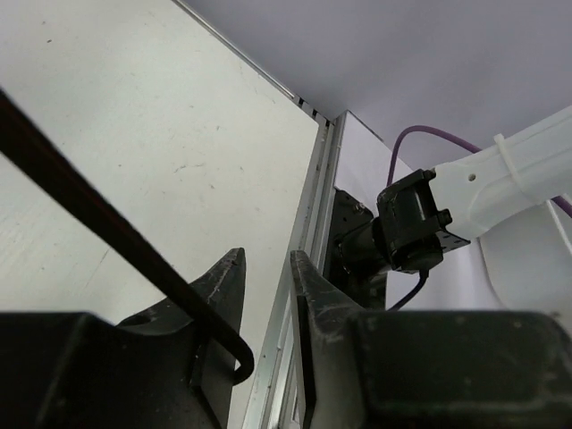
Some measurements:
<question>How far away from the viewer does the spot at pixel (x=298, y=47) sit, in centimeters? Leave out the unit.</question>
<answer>54.0</answer>
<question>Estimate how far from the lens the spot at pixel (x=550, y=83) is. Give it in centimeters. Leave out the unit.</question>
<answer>51.0</answer>
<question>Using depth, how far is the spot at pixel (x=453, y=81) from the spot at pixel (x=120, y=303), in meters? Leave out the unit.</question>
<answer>0.550</answer>
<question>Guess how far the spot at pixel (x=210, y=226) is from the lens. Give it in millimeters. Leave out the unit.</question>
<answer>341</answer>
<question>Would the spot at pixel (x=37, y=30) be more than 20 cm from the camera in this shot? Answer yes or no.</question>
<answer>yes</answer>
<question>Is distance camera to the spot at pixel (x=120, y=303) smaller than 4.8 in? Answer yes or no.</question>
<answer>no</answer>
